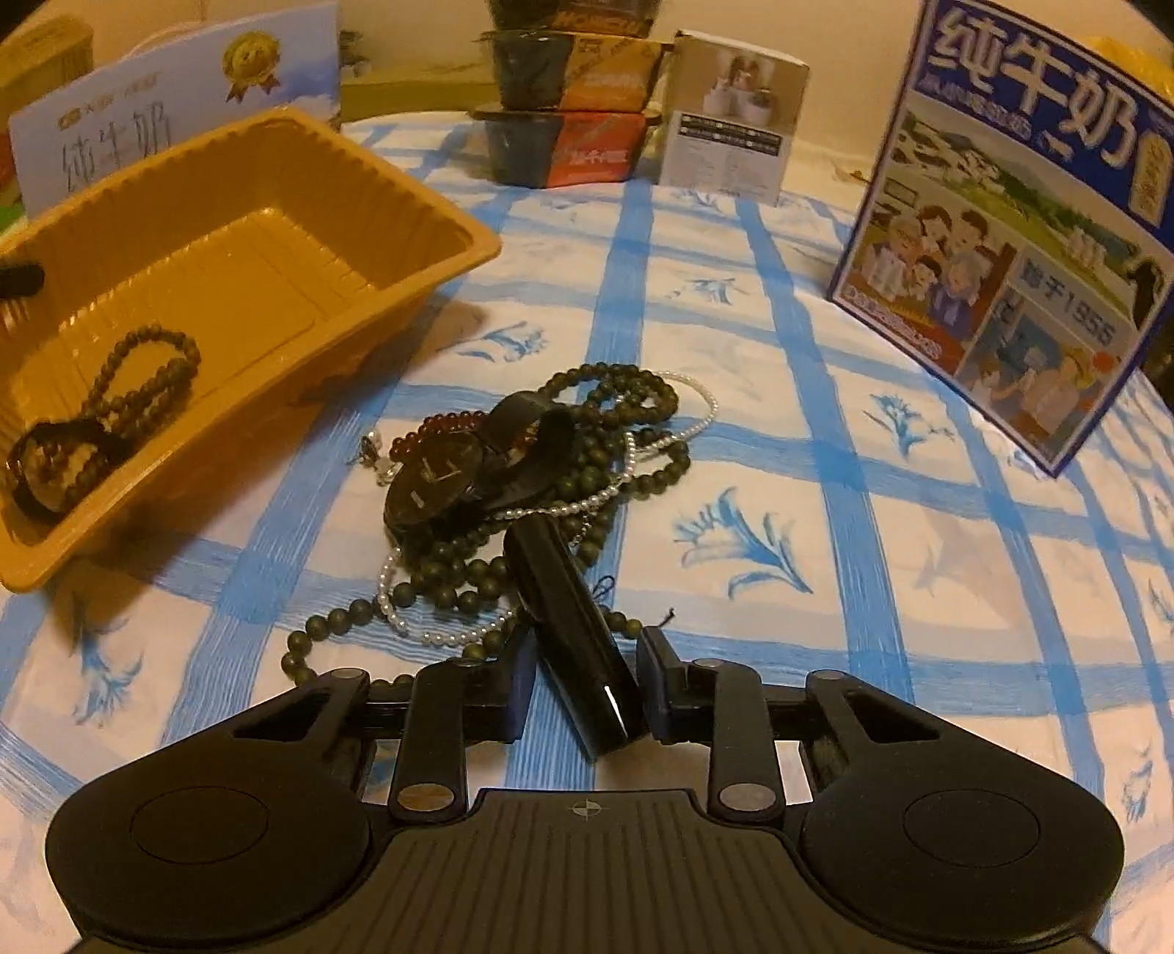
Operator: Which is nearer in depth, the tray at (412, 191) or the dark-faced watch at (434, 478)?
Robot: The dark-faced watch
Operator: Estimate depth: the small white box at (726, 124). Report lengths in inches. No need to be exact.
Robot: 18 inches
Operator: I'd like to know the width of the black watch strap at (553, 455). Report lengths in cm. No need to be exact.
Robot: 3 centimeters
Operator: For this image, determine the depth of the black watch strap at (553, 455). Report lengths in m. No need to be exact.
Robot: 0.20 meters
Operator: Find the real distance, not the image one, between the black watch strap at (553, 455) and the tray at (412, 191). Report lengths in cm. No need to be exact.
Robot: 18 centimeters
